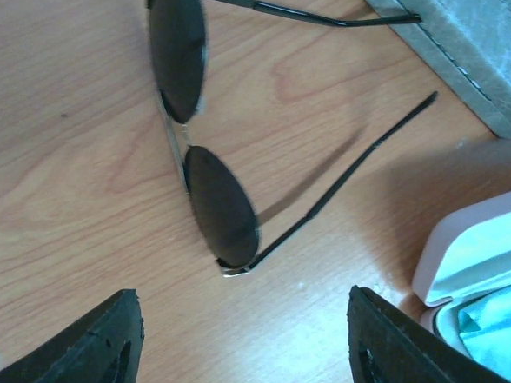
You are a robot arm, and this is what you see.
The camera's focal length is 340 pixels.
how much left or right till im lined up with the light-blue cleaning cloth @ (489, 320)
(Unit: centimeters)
right by 15.9 centimeters
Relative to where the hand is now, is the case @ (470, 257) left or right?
right
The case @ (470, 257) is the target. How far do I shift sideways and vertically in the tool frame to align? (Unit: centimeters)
right by 15.1 centimeters; down by 6.5 centimeters
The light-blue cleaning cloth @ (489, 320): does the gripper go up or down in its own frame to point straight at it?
down
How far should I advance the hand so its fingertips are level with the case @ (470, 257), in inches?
4.4 inches
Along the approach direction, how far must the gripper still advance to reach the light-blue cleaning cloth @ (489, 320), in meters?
0.090 meters
